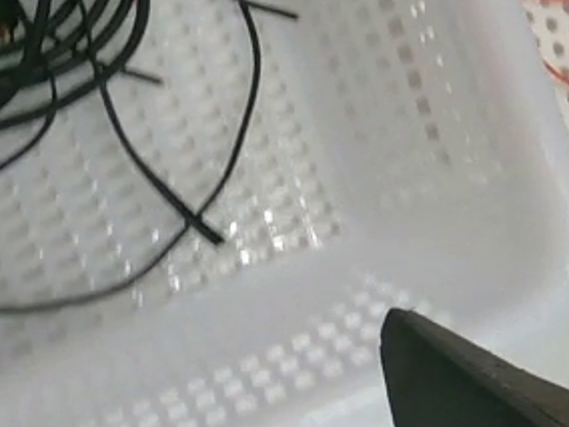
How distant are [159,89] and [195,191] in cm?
4.7

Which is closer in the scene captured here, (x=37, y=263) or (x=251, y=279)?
(x=37, y=263)

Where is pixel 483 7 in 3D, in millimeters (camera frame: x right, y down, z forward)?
(65, -68, 276)

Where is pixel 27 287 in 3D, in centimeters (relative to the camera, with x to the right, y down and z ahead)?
(-10.8, 3.1, 31.7)

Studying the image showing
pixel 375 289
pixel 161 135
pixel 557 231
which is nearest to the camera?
pixel 557 231

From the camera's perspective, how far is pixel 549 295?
27.1 cm

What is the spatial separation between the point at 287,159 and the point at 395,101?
2.18 inches

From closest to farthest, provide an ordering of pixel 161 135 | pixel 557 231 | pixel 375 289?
pixel 557 231
pixel 375 289
pixel 161 135

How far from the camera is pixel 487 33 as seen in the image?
0.277m

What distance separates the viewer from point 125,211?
33.0 centimetres

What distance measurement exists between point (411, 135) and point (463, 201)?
0.034 m

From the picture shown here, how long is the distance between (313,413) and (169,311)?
0.354 ft

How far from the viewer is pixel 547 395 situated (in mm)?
105

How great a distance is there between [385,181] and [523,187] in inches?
2.76

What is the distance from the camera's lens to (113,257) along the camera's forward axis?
12.89 inches

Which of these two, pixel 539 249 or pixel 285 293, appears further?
pixel 285 293

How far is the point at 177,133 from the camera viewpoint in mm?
339

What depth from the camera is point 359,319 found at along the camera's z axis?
0.294m

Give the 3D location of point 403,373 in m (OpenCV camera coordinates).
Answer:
(0.021, 0.028, 0.143)

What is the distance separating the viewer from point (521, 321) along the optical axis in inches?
10.52

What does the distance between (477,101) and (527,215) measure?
0.140ft

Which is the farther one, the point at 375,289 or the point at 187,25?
the point at 187,25

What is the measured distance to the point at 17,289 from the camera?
0.316m
